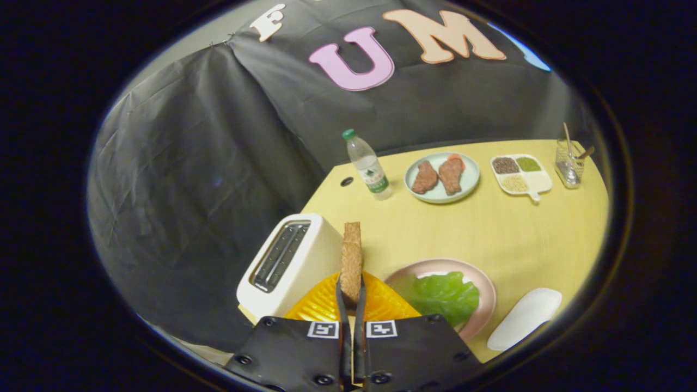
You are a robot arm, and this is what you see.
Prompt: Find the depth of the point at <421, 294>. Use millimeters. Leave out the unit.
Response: 224

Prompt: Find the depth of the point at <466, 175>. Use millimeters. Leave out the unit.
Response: 393

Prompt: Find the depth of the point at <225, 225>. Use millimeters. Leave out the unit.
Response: 571

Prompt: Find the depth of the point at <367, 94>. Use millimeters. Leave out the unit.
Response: 541

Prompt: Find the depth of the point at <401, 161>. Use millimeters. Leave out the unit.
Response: 616

